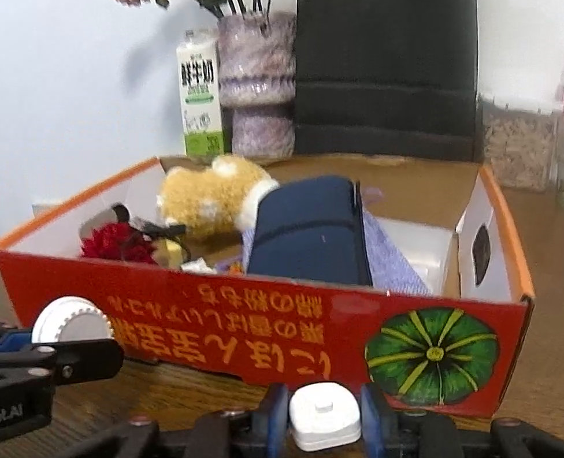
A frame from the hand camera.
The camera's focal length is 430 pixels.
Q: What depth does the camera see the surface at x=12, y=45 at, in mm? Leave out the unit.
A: 1041
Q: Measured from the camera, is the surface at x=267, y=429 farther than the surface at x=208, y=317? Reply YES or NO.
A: NO
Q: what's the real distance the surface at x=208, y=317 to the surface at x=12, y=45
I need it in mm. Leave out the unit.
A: 1311
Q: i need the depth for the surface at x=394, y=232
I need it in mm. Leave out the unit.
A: 296
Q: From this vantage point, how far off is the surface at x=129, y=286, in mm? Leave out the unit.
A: 214
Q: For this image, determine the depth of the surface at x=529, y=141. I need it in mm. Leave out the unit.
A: 492
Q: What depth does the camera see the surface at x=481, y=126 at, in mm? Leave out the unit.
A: 523
